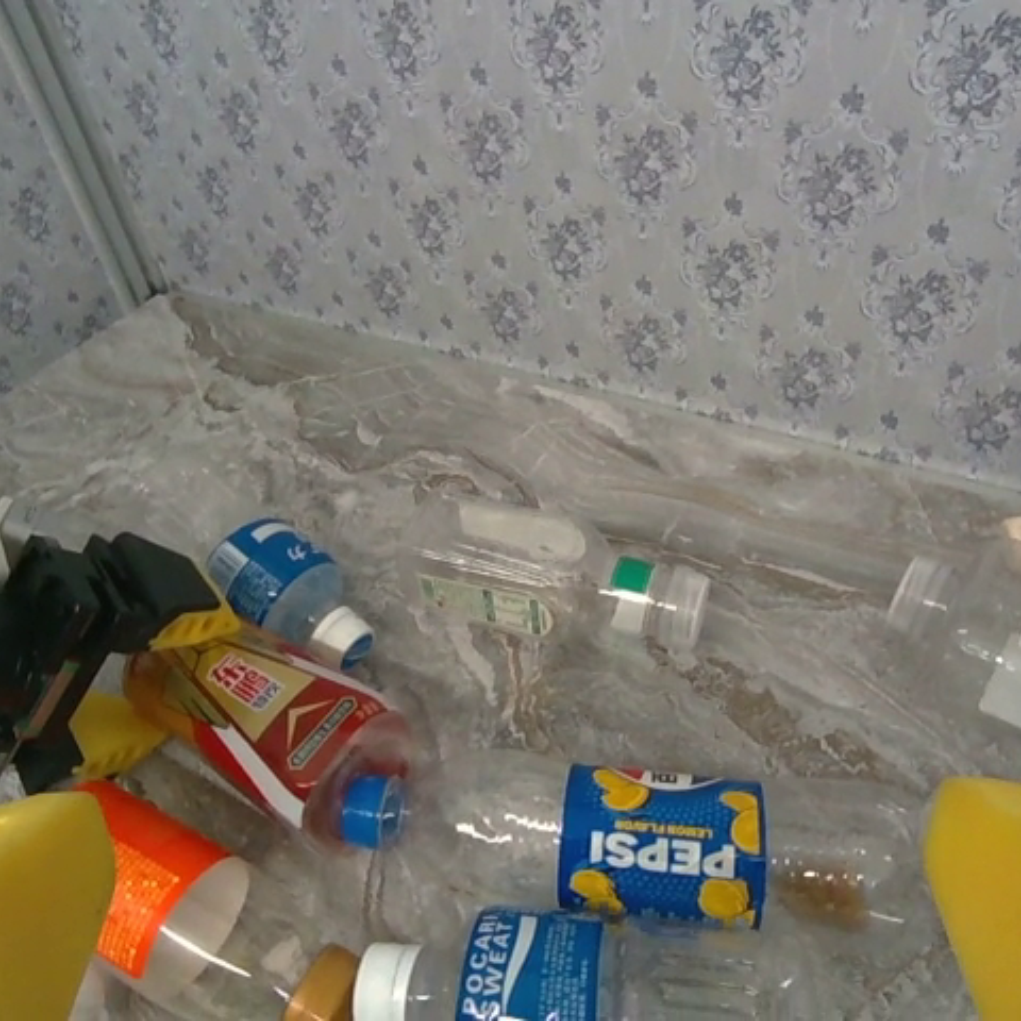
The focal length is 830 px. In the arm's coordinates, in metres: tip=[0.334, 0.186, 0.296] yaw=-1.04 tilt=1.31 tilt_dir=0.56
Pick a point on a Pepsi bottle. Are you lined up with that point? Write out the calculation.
Pepsi bottle: at (668, 847)
Where the gripper would land if it went straight down: below the picture
Error right in the picture ≈ 0.038 m
Error up in the picture ≈ 0.105 m
Picture right, in the arm's axes = (cos(yaw), sin(yaw)) = (cos(-1.04), sin(-1.04)) = (0.506, -0.862)
Picture up, in the arm's axes = (-sin(yaw), cos(yaw)) = (0.862, 0.506)
Move = error right · picture right + error up · picture up = 0.038 · (0.506, -0.862) + 0.105 · (0.862, 0.506) = (0.110, 0.020) m
New position = tip + move = (0.334, 0.186) + (0.110, 0.020) = (0.444, 0.206) m
Length of the move = √(0.110² + 0.020²) = 0.112 m
Lined up (within 0.02 m)? 0.112 ≥ 0.02, so no
